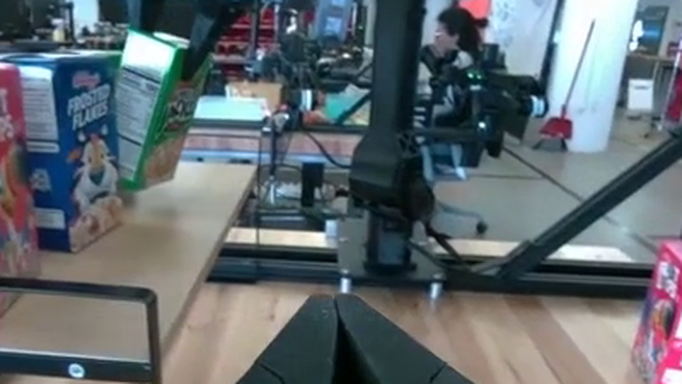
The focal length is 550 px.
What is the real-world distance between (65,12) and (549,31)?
3.964m

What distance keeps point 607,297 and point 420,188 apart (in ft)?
0.888

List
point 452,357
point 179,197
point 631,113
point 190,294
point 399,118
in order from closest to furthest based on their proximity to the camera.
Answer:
point 190,294 < point 179,197 < point 452,357 < point 399,118 < point 631,113

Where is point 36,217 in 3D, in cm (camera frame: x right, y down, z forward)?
(-19.7, 1.6, 33.9)

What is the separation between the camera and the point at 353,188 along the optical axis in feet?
2.162

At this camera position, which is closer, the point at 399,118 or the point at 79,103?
the point at 79,103

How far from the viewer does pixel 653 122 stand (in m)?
5.032

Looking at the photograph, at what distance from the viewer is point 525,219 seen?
320.0 centimetres

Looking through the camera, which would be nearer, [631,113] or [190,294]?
[190,294]

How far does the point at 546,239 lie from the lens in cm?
67.5

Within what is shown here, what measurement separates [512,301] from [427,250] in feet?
0.392

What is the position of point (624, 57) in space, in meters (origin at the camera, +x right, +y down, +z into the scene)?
(2.377, -1.128, 4.949)

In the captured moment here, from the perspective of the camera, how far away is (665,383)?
493 millimetres

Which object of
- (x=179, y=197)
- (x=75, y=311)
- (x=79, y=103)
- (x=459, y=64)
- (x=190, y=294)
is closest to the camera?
(x=75, y=311)

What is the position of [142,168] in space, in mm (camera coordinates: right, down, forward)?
(-155, -19, 418)

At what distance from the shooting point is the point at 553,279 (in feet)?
2.289

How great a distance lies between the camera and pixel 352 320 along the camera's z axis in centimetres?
9.1

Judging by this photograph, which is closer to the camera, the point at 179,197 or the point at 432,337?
the point at 179,197

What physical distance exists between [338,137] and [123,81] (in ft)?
4.493

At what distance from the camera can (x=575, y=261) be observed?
0.758 meters

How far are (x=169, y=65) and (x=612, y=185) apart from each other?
518mm

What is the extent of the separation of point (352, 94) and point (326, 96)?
114 mm

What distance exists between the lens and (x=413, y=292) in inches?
26.43
